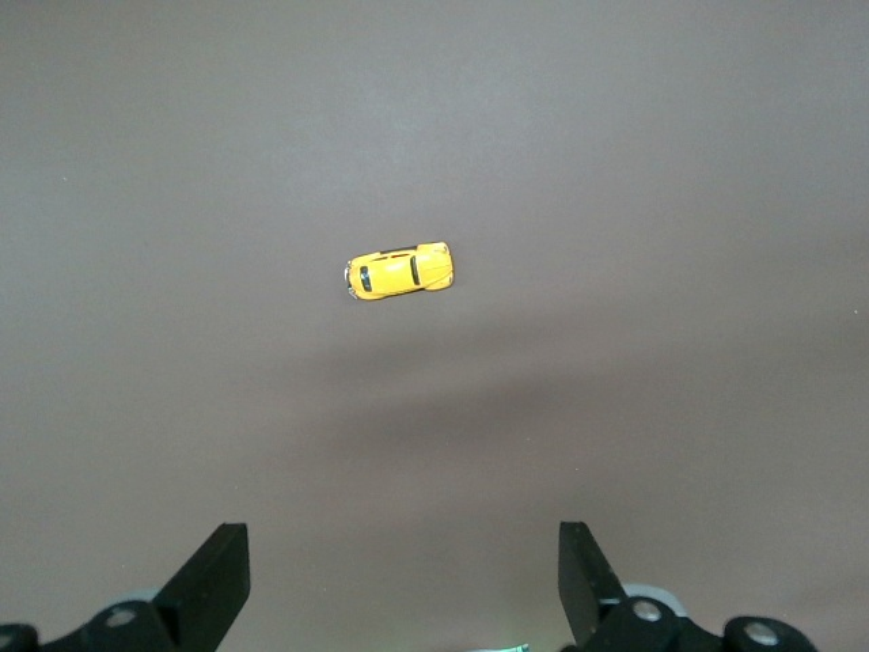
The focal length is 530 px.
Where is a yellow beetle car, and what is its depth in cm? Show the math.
Pixel: (390, 272)
Edges: (345, 280), (452, 263)
Size in pixels = sqrt((452 - 345)^2 + (280 - 263)^2) = 108 px
Physical size: about 10.9 cm
Distance from the camera = focal length * physical size / size in pixels = 530 * 10.9 / 108 = 53.5 cm
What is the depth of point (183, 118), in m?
0.513
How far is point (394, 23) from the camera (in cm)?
49.7
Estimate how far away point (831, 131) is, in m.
0.523
